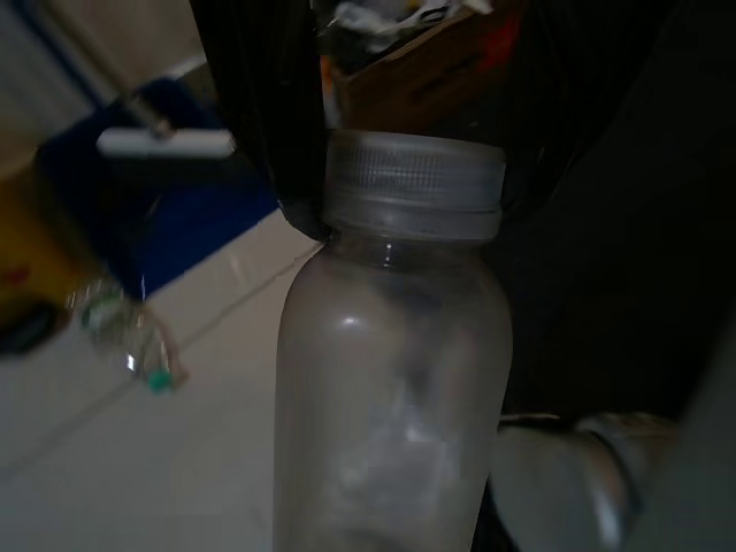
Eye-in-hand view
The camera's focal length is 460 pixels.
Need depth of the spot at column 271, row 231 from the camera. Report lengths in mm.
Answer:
648mm
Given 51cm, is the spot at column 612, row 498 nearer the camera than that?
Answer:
yes
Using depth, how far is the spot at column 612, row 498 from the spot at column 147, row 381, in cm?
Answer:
49.4cm
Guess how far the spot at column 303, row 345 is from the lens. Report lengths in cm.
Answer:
10.1cm
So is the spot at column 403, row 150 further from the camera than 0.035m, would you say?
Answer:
yes
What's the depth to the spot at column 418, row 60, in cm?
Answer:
54.8cm
